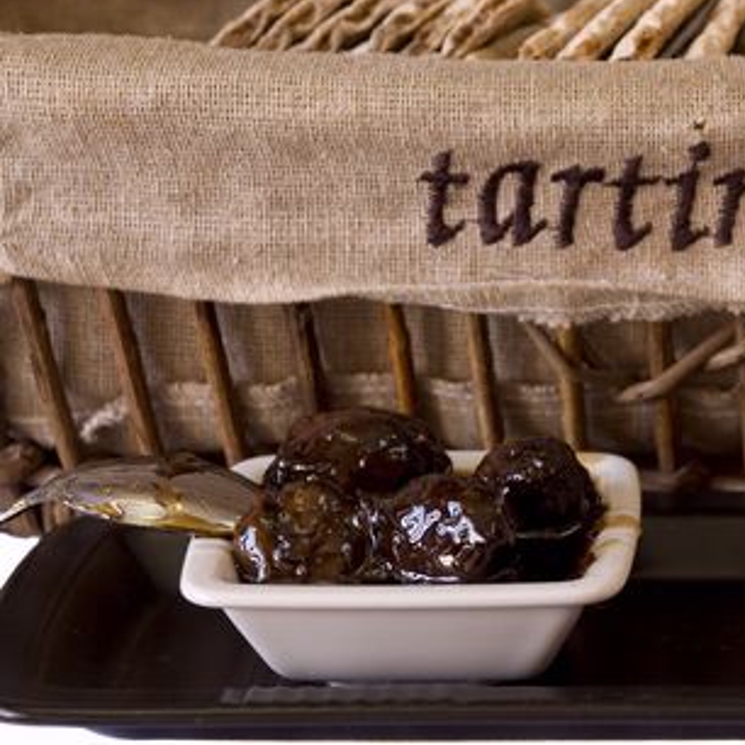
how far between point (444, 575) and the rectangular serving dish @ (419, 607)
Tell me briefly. roughly 0.7 cm
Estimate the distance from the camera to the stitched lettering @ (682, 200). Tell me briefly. 51.7 cm.
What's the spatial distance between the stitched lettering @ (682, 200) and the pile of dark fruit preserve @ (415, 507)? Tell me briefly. Approximately 8.1 cm.
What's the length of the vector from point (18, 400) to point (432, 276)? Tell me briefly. Just about 10.4 cm.
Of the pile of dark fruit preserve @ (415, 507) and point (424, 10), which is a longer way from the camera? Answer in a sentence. Point (424, 10) is further.
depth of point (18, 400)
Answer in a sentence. It's 57.1 cm away.
